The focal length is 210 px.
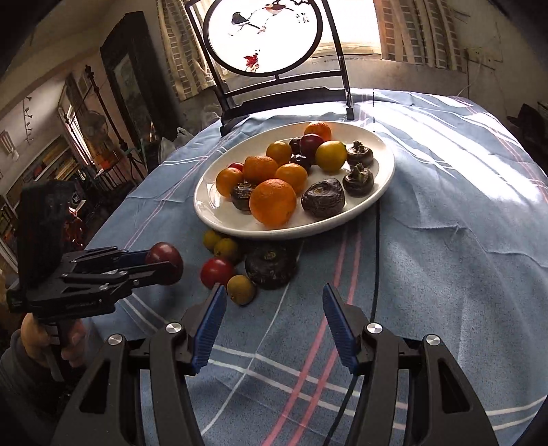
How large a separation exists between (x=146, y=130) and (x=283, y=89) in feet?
3.935

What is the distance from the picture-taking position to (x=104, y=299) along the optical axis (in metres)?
0.104

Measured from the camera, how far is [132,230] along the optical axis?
1.058ft

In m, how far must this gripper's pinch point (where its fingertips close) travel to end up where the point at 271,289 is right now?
0.045

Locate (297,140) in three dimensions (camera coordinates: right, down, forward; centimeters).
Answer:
(3.3, -13.8, 29.3)

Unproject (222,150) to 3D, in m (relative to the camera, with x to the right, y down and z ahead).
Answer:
(-0.107, -0.166, 0.393)

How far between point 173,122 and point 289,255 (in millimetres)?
1719

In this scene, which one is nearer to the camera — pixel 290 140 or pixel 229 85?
pixel 290 140

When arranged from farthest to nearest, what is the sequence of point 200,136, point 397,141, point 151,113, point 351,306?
point 151,113
point 200,136
point 397,141
point 351,306

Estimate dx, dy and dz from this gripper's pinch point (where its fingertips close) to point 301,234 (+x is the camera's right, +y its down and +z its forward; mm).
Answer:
(20, -36, 41)

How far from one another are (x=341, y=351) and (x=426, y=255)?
12.5 cm

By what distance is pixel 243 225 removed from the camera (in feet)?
0.756

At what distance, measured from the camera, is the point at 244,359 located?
13.6cm

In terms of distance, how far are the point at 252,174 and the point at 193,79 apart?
1208 mm

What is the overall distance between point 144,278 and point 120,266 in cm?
6.3

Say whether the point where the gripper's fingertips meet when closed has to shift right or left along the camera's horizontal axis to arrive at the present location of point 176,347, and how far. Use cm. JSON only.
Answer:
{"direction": "left", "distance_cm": 4.0}

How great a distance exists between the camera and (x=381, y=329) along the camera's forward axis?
0.073 meters

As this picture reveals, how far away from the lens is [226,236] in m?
0.213

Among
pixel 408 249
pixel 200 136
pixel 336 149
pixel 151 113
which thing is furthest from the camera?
pixel 151 113

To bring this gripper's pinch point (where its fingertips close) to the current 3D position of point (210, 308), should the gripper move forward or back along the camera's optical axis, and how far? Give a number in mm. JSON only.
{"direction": "back", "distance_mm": 35}

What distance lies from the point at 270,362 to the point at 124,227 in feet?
1.229

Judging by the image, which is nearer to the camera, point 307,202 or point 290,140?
point 307,202

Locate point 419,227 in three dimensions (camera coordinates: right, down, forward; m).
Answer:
(0.138, -0.006, 0.169)

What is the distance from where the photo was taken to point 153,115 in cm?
125.7

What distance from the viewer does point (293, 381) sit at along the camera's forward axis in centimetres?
11.7

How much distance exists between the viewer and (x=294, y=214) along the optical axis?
0.217 metres

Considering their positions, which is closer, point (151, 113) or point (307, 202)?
point (307, 202)
